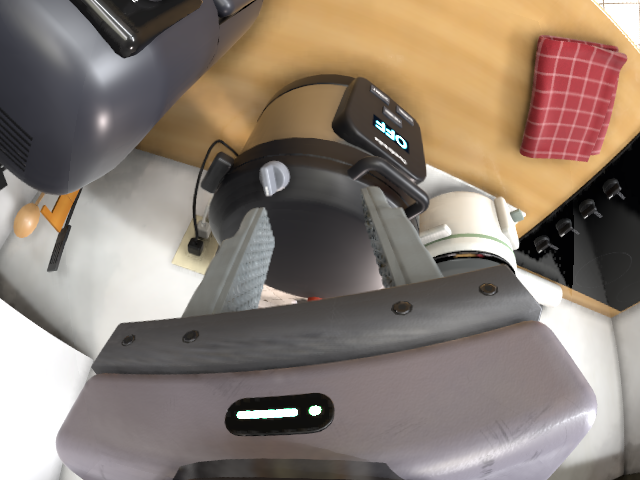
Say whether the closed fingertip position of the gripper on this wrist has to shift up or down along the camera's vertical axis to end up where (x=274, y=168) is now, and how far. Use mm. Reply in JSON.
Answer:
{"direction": "up", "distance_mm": 55}

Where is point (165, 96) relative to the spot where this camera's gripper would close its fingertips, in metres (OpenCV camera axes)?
(-0.126, -0.105, 0.043)

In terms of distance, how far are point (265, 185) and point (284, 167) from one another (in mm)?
27

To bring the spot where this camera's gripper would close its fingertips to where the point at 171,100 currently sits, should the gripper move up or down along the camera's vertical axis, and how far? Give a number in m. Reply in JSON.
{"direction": "up", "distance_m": 0.113}

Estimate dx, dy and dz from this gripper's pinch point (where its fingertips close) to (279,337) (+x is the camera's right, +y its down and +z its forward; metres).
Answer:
(-0.006, 0.035, -0.118)

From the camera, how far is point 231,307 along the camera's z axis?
0.106m

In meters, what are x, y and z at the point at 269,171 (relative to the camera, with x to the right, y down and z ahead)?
(-0.047, -0.064, 0.293)

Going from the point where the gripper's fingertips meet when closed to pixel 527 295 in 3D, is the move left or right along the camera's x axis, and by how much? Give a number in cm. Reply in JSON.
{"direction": "right", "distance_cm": 4.8}

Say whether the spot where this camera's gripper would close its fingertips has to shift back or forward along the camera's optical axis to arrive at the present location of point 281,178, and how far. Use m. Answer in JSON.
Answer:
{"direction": "forward", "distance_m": 0.118}

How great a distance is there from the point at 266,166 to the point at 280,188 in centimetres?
2.8

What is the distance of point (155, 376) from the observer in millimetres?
61

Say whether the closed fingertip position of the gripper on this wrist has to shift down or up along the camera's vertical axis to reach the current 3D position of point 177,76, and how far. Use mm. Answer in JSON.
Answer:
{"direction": "up", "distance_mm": 124}

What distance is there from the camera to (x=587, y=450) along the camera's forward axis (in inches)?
22.74

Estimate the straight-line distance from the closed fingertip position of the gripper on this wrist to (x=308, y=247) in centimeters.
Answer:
19.0

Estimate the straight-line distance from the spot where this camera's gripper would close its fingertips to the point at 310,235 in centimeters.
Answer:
17.0

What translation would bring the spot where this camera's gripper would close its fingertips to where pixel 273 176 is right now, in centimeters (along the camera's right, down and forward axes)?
(-4.2, -4.7, 11.6)

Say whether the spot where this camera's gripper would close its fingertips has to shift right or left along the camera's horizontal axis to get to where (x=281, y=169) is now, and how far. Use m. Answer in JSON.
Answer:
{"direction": "left", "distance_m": 0.034}

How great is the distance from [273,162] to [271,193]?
0.102 feet

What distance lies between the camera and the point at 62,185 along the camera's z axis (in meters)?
0.241

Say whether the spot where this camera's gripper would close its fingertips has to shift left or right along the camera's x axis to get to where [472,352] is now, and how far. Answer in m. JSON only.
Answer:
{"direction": "right", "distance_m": 0.030}
